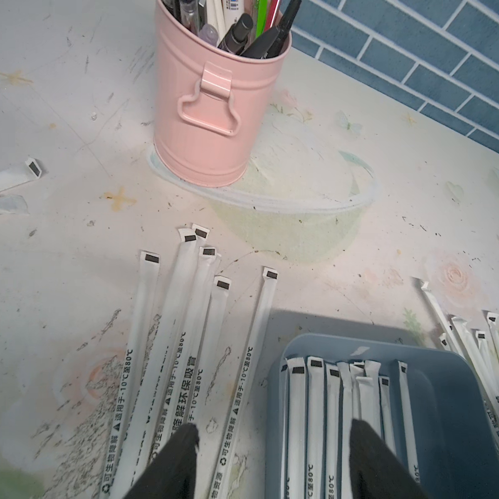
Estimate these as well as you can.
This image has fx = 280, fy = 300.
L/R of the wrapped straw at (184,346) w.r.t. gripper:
Left
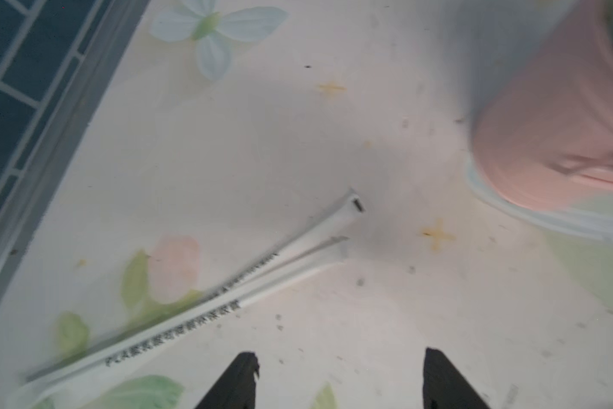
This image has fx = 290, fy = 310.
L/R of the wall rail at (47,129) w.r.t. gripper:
Left
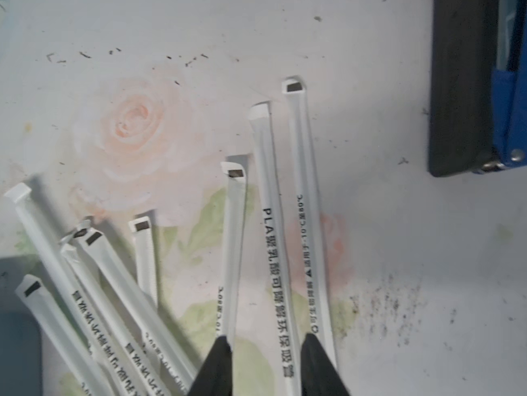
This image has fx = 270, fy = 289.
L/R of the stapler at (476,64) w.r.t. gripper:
Right
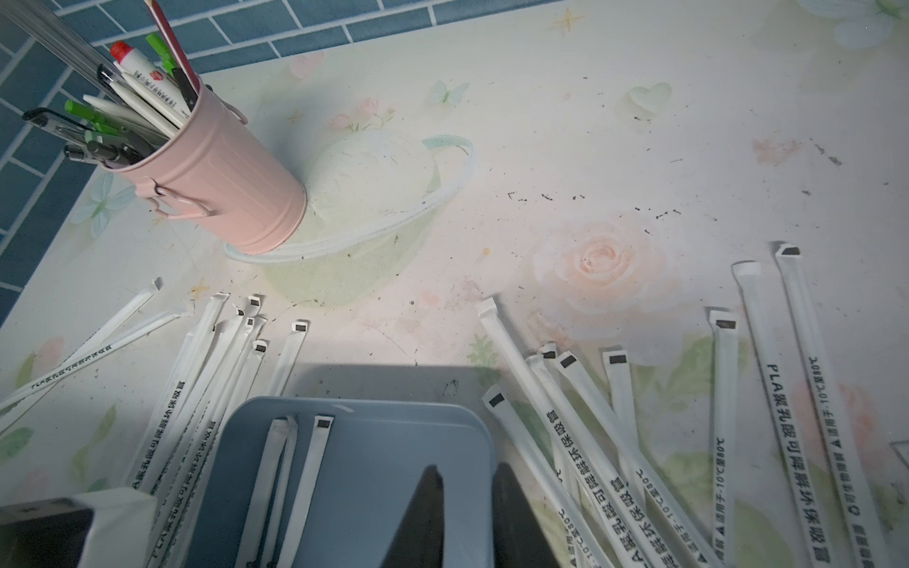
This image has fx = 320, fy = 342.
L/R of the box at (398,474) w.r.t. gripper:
Left
